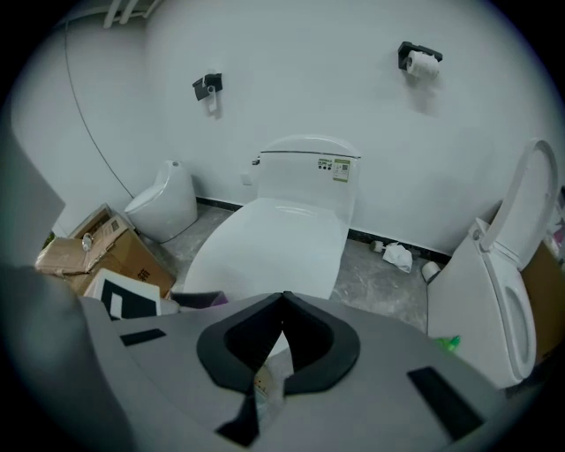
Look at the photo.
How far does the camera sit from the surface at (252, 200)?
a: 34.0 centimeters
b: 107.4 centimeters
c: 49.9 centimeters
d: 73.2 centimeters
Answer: b
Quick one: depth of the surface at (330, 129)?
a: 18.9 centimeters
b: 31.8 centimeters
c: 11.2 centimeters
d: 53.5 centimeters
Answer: d
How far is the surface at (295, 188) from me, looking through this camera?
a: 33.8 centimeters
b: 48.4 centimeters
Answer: b
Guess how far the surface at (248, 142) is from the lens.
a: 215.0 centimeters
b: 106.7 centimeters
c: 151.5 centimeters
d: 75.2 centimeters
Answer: d
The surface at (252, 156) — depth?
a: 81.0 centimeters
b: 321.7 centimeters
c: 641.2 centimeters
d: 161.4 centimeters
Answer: a
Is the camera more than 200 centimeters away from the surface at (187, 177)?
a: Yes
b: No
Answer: b
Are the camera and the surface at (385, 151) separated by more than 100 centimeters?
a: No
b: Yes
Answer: a
